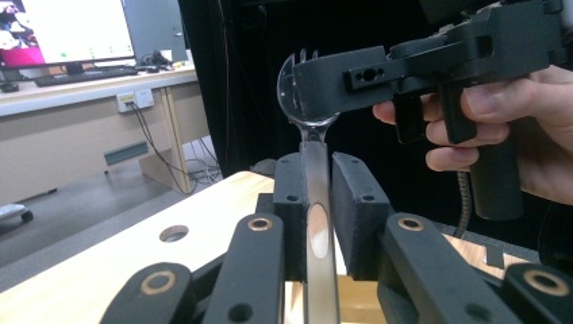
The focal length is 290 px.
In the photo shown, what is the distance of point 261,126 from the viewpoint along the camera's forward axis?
1.529 m

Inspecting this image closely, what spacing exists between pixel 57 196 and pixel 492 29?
2.276 m

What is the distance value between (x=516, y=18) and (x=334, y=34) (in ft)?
3.245

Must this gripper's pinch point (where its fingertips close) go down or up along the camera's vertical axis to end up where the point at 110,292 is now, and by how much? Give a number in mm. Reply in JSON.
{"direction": "down", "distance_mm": 171}

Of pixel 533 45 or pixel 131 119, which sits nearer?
pixel 533 45

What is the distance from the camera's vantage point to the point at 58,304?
0.384 meters

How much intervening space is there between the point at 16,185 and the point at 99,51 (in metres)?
0.818

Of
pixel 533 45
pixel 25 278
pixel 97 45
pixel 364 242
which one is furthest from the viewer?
pixel 97 45

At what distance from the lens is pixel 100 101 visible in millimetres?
1347

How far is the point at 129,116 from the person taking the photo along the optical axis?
4.781 ft

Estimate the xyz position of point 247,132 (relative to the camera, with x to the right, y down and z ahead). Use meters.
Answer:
(-0.203, -0.154, 1.540)

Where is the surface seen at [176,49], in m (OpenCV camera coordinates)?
(-0.765, -0.785, 2.024)

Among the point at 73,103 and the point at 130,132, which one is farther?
the point at 130,132

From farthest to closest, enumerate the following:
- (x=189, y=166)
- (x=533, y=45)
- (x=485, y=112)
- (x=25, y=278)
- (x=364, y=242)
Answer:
1. (x=189, y=166)
2. (x=25, y=278)
3. (x=485, y=112)
4. (x=533, y=45)
5. (x=364, y=242)

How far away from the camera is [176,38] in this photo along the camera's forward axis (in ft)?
6.619

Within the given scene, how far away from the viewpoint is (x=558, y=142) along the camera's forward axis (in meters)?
0.164

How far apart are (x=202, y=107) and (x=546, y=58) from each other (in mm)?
1758

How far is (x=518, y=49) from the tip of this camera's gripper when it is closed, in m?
0.103

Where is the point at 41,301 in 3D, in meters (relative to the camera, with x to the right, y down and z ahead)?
(-0.328, 0.187, 0.389)

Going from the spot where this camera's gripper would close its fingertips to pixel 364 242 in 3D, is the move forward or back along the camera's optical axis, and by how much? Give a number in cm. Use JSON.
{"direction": "back", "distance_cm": 3.5}

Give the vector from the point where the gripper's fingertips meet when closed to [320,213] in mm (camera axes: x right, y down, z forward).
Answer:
(1, 9, -21)

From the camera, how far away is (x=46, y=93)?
1219 mm

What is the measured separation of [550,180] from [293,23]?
3.657 ft

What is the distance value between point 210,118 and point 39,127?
700 mm

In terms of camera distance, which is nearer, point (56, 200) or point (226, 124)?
point (226, 124)

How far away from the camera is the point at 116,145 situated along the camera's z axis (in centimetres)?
144.3

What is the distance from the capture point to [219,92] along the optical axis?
148.1 cm
